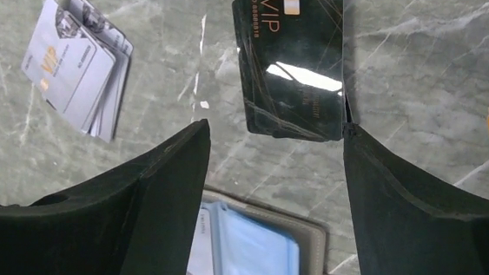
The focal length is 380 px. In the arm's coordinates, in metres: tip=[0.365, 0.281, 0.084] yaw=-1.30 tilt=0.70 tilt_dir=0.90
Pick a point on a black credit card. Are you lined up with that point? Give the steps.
Black credit card: at (295, 9)
Going straight down, the gripper lands at: (329, 84)
Offset right in the image ≈ -0.019 m
Offset up in the image ≈ 0.039 m
Image right, in the arm's axes = (cos(yaw), sin(yaw)) = (cos(-1.30), sin(-1.30)) = (0.267, -0.964)
Image up, in the arm's axes = (-sin(yaw), cos(yaw)) = (0.964, 0.267)
Move = offset right * image right + offset up * image up = -0.019 * (0.267, -0.964) + 0.039 * (0.964, 0.267) = (0.033, 0.029) m
Target = tip + move = (0.365, 0.281) + (0.033, 0.029) = (0.398, 0.310) m
Distance to move = sqrt(0.033^2 + 0.029^2) = 0.044 m
Lined up (within 0.02 m)? 0.044 >= 0.02, so no
